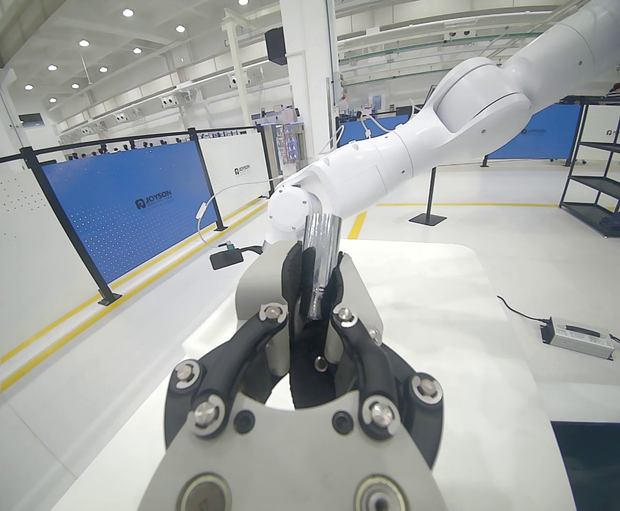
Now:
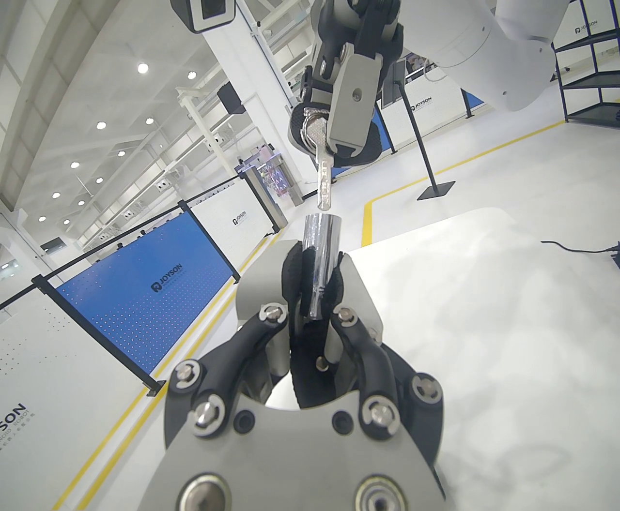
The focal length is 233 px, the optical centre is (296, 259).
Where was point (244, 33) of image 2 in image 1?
out of view
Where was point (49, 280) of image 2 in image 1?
[36, 157]
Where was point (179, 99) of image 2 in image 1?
[223, 22]
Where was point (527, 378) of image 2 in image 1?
[446, 358]
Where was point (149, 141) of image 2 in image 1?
[171, 49]
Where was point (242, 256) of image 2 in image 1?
[232, 207]
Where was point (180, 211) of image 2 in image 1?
[188, 138]
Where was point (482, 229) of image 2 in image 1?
[454, 260]
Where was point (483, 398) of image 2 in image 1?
[414, 361]
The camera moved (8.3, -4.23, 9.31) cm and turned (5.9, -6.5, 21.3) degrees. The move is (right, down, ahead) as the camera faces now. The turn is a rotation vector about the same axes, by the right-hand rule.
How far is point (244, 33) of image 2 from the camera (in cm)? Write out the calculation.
In image 1: out of view, so can't triangulate
Depth by eye ≈ 386.6 cm
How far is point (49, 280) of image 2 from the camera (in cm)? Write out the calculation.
In image 1: (36, 157)
Lens distortion: too large to triangulate
Depth by eye ≈ 153.2 cm
